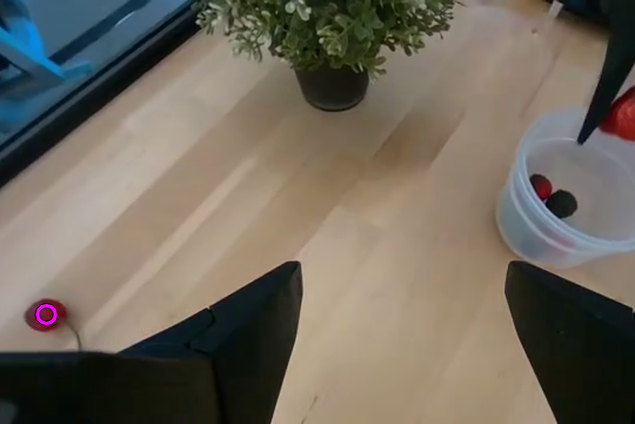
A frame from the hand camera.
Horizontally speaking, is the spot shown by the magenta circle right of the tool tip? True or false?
False
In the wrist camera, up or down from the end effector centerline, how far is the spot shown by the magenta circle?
Down: 9.5 centimeters
